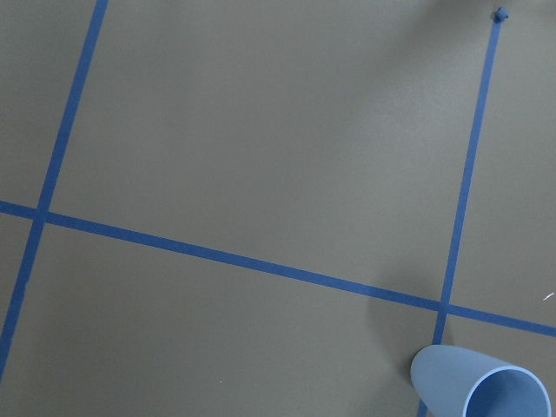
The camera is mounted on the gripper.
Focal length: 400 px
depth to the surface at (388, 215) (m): 0.414
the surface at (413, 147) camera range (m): 0.422
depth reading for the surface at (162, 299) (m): 0.375
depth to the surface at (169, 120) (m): 0.383
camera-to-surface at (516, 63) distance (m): 0.446
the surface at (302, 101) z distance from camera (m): 0.405
